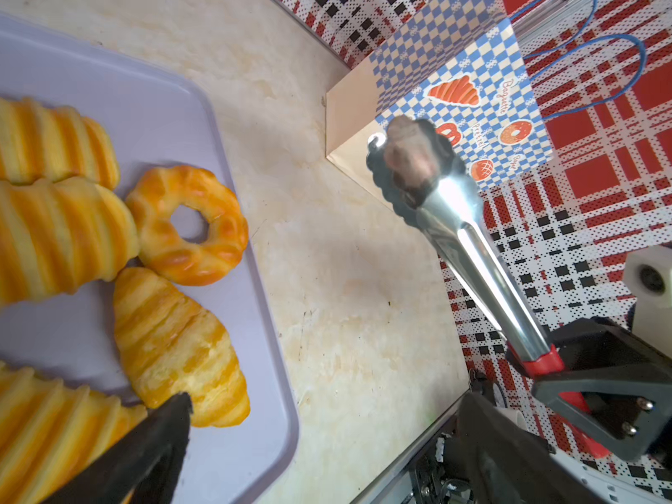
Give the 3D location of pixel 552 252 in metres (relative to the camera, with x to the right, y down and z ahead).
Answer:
(0.481, 0.001, 0.653)

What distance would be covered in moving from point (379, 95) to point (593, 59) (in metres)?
0.55

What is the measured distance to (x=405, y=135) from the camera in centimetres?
15.9

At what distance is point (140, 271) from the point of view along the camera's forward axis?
197mm

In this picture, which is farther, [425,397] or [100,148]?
[425,397]

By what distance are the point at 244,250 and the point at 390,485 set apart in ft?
1.12

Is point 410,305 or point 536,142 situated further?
point 410,305

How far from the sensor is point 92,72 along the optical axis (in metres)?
0.23

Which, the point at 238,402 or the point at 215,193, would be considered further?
the point at 215,193

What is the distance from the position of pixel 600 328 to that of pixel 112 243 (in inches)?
14.67

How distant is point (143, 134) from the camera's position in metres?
0.25

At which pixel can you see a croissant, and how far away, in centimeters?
(177, 345), 18.8 centimeters

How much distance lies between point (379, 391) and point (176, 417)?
1.229ft

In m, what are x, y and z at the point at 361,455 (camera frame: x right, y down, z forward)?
(0.031, 0.233, 0.352)

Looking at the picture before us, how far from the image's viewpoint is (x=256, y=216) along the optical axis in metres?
0.33

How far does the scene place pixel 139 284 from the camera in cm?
19.2

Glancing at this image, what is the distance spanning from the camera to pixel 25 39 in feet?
0.66

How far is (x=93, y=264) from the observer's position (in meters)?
0.17
